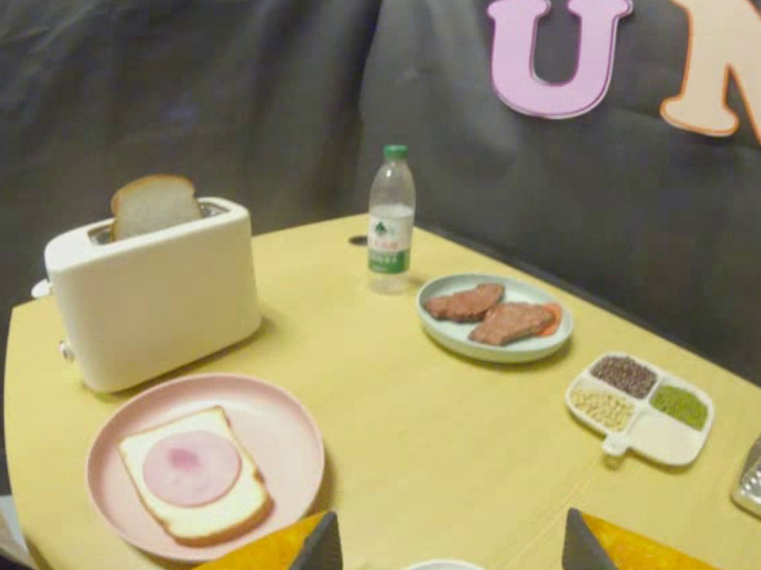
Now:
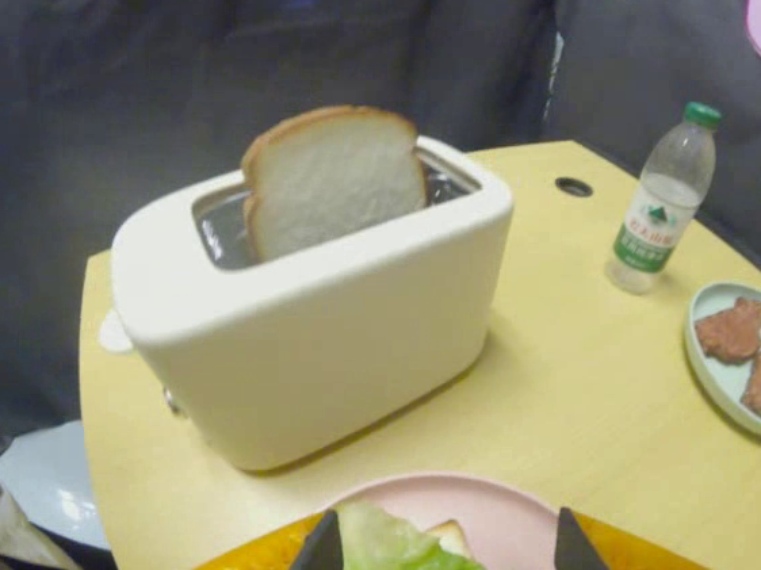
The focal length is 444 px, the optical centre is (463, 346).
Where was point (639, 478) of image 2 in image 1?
[373, 393]
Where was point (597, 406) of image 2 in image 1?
[344, 355]
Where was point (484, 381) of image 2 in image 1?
[263, 347]
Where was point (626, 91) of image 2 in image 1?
[409, 163]
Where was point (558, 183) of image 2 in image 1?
[350, 240]
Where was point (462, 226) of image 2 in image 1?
[217, 224]
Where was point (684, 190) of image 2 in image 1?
[401, 208]
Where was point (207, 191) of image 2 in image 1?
[95, 226]
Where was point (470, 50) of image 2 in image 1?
[292, 150]
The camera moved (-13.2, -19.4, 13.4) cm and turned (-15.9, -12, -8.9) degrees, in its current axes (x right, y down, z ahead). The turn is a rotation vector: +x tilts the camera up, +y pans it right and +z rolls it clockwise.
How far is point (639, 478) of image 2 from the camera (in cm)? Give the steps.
In image 1: (373, 393)
Lens distortion: too large to triangulate
Depth by eye ~ 31.0 cm
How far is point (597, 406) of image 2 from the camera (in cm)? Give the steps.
In image 1: (344, 355)
Lens distortion: too large to triangulate
Depth by eye ~ 35.0 cm
